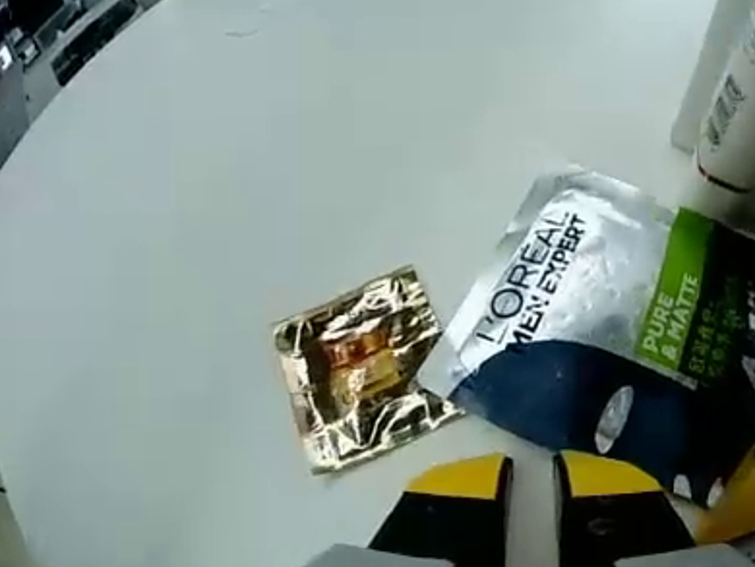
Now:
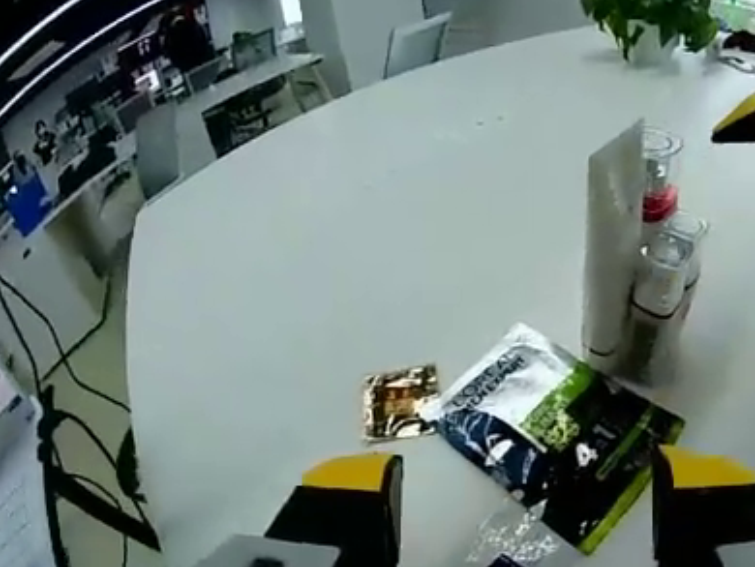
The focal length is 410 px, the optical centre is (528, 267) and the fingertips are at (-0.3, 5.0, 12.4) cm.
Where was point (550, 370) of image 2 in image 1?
[640, 233]
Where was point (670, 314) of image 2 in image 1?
out of view
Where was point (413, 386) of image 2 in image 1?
[382, 324]
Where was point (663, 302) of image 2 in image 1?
out of view
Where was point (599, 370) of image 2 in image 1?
[717, 219]
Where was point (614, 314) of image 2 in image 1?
out of view
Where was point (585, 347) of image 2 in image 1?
[707, 180]
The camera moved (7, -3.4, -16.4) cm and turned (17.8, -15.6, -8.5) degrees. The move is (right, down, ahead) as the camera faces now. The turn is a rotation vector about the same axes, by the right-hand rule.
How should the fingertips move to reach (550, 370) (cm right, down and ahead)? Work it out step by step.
In image 1: (640, 233)
Lens distortion: small
Without the rotation = (640, 233) rotated by (-17.8, 15.6, 8.5) degrees = (774, 396)
Shift in x = 774 - 550 = 224 px
Pixels from centre = 774 - 528 = 246 px
Depth = (focal length * move right - pixels from centre * move ahead) / shift = (410 * 7 - 246 * (-16.4)) / 224 = (2870 - (-4034.4)) / 224 = 6904.4 / 224 = 30.8 cm
Right of the camera ~ 1.7 cm
Down from the camera ~ 7.9 cm
From the fingertips = (right, down, depth) - fingertips = (1.7, 7.9, 30.8) - (-0.3, 5.0, 12.4) = (2.0, 2.9, 18.4) cm
Would the fingertips close on that exact spot? no
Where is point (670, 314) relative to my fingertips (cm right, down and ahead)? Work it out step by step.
In image 1: out of view, so can't triangulate
Depth by eye ~ 24.2 cm
Right of the camera ~ 8.8 cm
Down from the camera ~ 2.9 cm
From the fingertips = (right, down, depth) - fingertips = (8.8, 2.9, 24.2) - (-0.3, 5.0, 12.4) = (9.1, -2.1, 11.8) cm
Would the fingertips close on that exact spot? no
